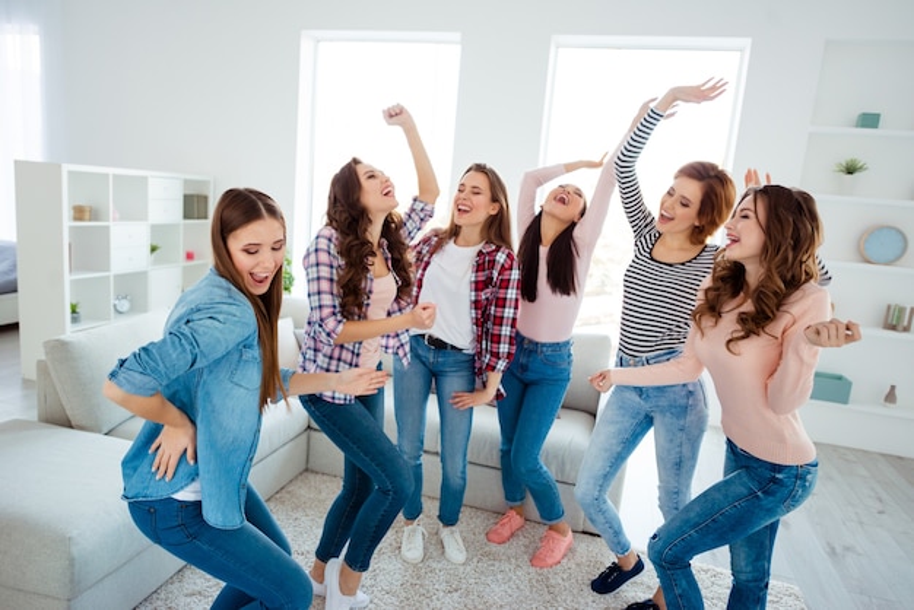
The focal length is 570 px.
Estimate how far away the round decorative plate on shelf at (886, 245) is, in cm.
382.6
